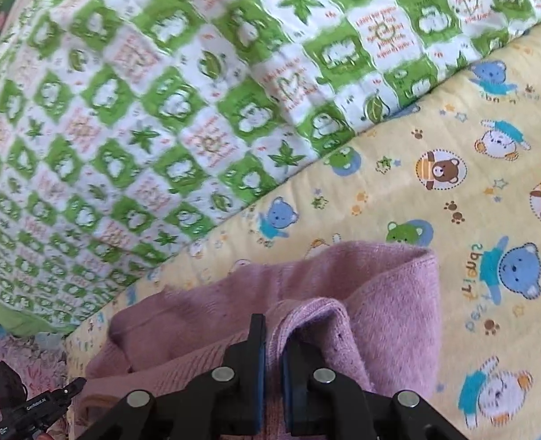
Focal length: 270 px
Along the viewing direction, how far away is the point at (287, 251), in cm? 19.7 cm
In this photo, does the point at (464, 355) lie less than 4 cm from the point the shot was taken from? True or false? false
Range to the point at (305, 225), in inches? 7.6 in
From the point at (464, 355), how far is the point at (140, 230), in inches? 11.5 in
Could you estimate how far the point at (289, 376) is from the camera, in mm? 76 mm
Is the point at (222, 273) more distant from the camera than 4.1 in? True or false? true
